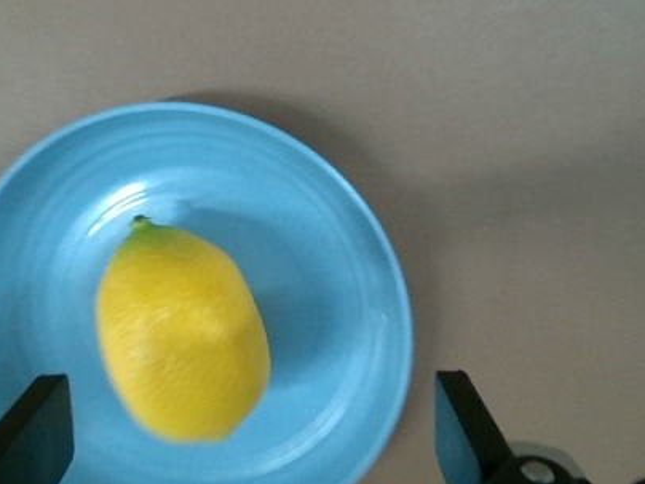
Q: Teleop check — nudging the hand 10 cm forward, would it still be short of the yellow lemon?
A. Yes B. No
A: B
Q: how much further forward from the gripper tips to the blue plate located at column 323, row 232
A. 17.2 cm B. 10.4 cm
A: B
Q: Shift the hand to face the blue plate: how much over and up or down?
A. left: 2.3 cm and up: 1.5 cm B. right: 2.3 cm and up: 1.5 cm
A: B
